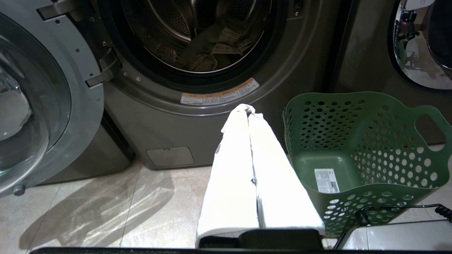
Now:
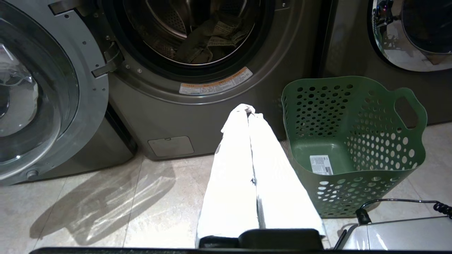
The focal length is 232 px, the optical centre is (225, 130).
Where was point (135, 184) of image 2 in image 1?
[131, 194]
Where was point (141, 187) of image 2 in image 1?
[137, 197]
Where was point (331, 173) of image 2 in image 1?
[337, 188]
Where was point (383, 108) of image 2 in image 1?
[399, 128]
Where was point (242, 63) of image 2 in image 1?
[248, 74]
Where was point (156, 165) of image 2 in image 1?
[155, 175]
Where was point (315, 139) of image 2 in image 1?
[320, 152]
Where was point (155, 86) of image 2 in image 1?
[155, 95]
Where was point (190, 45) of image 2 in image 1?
[194, 51]
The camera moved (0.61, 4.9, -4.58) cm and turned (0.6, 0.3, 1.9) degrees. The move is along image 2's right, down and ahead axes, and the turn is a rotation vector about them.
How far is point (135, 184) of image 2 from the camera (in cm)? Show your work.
In image 1: (131, 194)
Lens distortion: small
With the camera's turn undone = (131, 194) rotated by (-0.6, -0.3, -1.9) degrees = (132, 200)
Parallax in y = 200 − 184 = 16 px
Pixels from centre = 200 − 130 = 70 px
Depth = (focal length × move down − pixels from centre × move ahead) / parallax = (232 × 4.9 − 70 × (-4.58)) / 16 = (1136.8 − (-320.6)) / 16 = 1457.4 / 16 = 91.1 cm
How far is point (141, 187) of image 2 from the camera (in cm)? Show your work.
In image 1: (137, 197)
Lens distortion: small
With the camera's turn undone = (137, 197) rotated by (-0.6, -0.3, -1.9) degrees = (138, 203)
Parallax in y = 203 − 187 = 16 px
Pixels from centre = 203 − 130 = 73 px
Depth = (focal length × move down − pixels from centre × move ahead) / parallax = (232 × 4.9 − 73 × (-4.58)) / 16 = (1136.8 − (-334.34)) / 16 = 1471.14 / 16 = 91.9 cm
